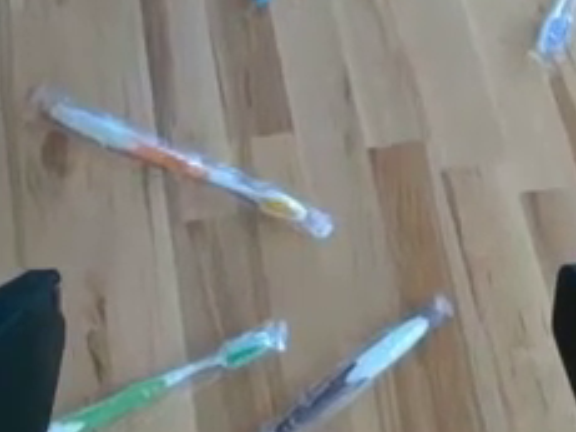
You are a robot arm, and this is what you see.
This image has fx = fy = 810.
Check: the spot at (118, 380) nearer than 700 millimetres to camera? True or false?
True.
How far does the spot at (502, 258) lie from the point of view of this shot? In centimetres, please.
51.2
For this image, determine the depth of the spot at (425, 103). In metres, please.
0.539
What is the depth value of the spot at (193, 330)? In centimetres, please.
48.4
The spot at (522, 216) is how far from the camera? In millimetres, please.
522
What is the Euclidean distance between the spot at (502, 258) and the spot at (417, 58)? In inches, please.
5.7
